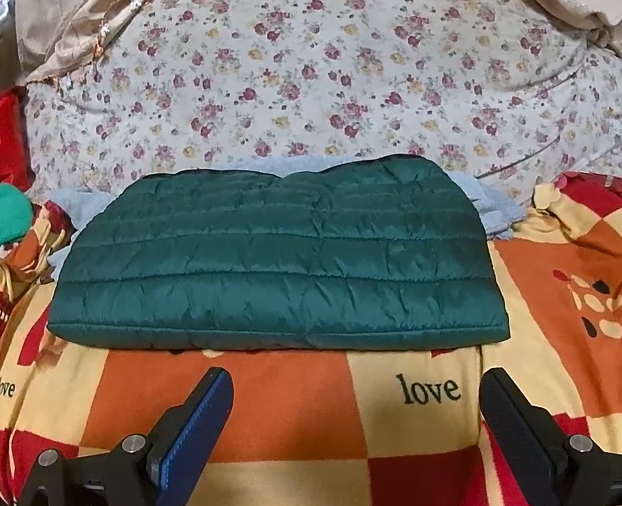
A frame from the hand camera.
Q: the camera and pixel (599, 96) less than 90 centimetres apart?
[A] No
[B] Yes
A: B
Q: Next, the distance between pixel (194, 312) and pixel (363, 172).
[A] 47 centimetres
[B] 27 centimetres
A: B
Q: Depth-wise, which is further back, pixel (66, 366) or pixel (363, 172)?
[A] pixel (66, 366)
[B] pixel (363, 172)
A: B
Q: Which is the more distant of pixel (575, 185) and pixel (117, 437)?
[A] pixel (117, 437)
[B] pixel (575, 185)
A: B
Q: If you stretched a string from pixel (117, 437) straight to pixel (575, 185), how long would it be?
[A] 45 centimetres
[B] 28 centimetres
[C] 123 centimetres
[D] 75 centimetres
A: D
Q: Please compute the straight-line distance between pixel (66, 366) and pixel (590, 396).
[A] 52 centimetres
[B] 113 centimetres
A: A
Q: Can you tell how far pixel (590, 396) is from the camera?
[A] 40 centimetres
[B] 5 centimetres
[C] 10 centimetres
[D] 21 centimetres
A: D
